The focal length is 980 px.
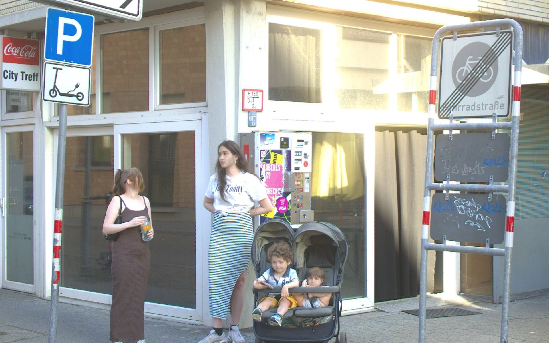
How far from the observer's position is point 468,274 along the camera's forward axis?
11258 mm

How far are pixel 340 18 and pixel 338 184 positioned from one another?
420 centimetres

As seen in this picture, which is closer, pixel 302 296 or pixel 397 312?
pixel 302 296

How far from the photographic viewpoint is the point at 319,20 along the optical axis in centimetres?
980

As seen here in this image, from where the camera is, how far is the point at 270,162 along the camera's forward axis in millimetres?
8746

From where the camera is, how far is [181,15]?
9647mm

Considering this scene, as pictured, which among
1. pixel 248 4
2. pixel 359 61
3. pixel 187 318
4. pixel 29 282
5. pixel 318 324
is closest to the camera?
pixel 318 324

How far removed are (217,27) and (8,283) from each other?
496cm

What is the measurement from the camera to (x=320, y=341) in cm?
739

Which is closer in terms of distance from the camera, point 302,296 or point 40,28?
point 302,296

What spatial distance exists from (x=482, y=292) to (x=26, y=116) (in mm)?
5756

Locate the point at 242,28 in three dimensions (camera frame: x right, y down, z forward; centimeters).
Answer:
(-27, -127, 894)

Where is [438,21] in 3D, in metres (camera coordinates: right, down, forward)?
(1.77, -1.55, 10.47)

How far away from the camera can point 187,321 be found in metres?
9.55

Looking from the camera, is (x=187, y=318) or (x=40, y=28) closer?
(x=187, y=318)

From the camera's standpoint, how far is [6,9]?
11729mm

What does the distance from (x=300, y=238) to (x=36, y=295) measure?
4.89 metres

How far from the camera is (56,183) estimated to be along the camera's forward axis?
11318 mm

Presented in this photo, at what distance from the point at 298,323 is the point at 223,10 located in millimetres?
3090

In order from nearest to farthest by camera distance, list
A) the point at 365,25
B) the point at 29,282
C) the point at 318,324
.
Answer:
the point at 318,324, the point at 365,25, the point at 29,282

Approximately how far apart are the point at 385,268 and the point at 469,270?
1.33 m

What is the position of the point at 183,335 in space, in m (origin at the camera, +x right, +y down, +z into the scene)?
(-0.84, 1.56, 9.16)

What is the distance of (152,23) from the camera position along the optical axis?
10.1 meters
